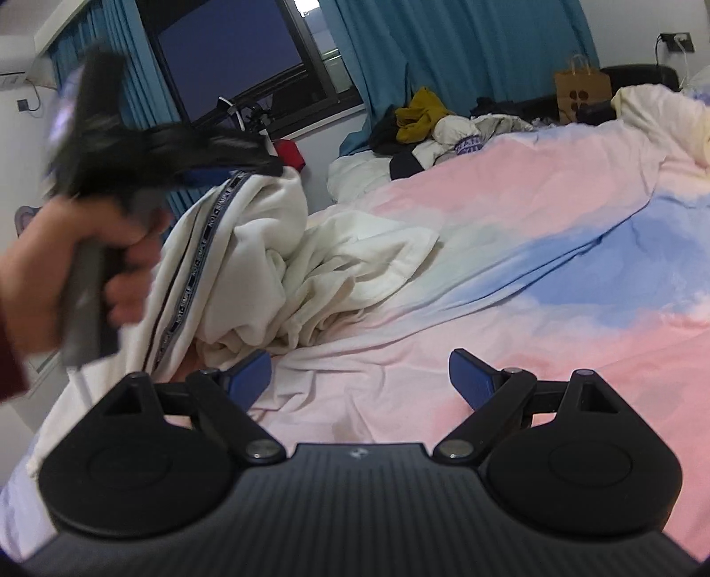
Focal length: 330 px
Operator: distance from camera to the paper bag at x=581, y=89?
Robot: Somewhere near 1061 mm.
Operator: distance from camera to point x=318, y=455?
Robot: Somewhere near 56 mm.
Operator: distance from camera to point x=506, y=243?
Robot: Somewhere near 332 mm.
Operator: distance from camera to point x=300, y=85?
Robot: Somewhere near 1627 mm.
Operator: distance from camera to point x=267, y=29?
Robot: Somewhere near 1457 mm.
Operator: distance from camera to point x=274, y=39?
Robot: Somewhere near 1491 mm.
